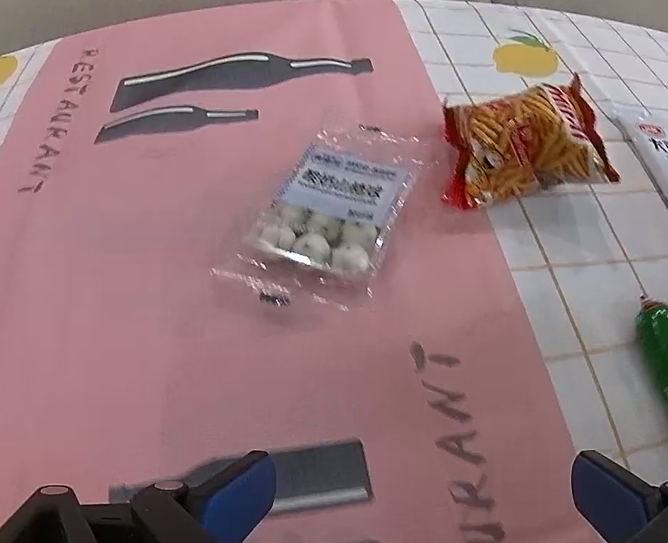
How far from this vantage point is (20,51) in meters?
0.383

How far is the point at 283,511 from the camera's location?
0.565 feet

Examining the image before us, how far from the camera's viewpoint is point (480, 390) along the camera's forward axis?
0.200 metres

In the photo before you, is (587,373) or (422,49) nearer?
(587,373)

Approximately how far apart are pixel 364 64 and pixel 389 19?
8.0 centimetres

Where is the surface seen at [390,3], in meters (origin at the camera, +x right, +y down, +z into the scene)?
(0.039, -0.231, 0.409)

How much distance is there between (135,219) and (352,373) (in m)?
0.136

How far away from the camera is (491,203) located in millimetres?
249

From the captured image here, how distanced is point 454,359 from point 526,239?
8.1 cm

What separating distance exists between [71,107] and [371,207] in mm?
231

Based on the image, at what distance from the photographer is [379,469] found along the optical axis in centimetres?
18.1

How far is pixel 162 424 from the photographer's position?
0.628ft

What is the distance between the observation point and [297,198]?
0.239m

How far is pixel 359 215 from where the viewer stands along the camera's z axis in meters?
0.234

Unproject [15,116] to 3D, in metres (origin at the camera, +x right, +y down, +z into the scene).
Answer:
(-0.233, -0.116, 0.318)

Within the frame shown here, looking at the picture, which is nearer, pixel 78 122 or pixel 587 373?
pixel 587 373

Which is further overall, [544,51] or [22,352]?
[544,51]

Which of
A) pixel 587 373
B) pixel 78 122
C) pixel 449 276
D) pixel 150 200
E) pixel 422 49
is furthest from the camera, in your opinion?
pixel 422 49

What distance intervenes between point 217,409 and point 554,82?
0.316 metres

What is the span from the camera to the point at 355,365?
20.7cm

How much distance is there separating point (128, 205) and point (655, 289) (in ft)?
0.900

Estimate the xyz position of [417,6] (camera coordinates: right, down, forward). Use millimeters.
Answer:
(62, -228, 406)

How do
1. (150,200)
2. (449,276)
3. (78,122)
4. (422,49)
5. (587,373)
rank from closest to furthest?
(587,373), (449,276), (150,200), (78,122), (422,49)
